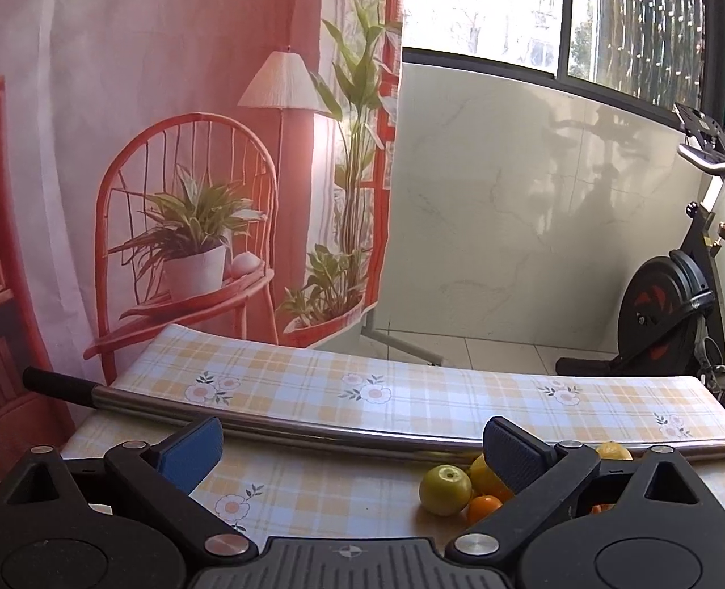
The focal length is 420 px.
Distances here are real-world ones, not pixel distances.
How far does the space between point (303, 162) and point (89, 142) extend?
0.495 metres

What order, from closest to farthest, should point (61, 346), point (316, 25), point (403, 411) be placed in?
point (403, 411) < point (61, 346) < point (316, 25)

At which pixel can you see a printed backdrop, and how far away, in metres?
(133, 135), 0.545 metres

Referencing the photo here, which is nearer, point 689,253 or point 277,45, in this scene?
point 277,45

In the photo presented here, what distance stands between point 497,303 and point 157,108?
4.368 ft

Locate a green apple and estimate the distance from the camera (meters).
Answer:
(445, 490), 0.338 meters

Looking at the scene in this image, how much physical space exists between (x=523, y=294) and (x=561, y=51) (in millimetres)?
952

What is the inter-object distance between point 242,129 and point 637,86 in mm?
1604

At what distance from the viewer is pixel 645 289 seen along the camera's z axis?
1.257 meters

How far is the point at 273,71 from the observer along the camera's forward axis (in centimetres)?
73.9

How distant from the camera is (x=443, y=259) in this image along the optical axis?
1493mm

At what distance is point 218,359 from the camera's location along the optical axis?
21.48 inches

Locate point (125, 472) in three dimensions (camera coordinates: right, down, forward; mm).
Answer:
(-52, 38, 76)

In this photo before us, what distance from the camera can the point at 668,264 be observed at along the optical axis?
113.2cm

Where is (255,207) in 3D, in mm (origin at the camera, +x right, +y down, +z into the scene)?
(-213, -176, 822)

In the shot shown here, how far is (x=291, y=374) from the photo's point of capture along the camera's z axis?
532mm

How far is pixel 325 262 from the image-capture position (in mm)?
1094

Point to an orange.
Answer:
[483, 508]

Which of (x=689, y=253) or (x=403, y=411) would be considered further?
(x=689, y=253)

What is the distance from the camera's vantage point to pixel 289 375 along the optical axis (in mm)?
532
